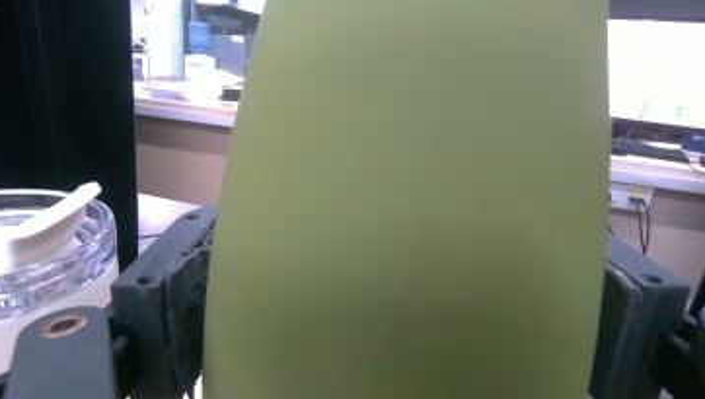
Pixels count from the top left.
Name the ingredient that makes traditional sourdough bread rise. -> A sourdough starter (wild yeast).
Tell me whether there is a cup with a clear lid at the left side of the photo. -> Yes, there is.
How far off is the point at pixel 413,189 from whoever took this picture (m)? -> 0.06
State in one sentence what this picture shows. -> The picture shows a close-up of a smooth olive-green object between two dark gripper fingers in a room with desks and a bright screen behind.
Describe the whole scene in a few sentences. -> A smooth olive-green object fills the middle of the view, with dark gripper fingers on either side of it. A white container with a clear lid stands at the left, beside a tall black surface. Behind them are desks or counters with assorted items and a bright screen at the right.
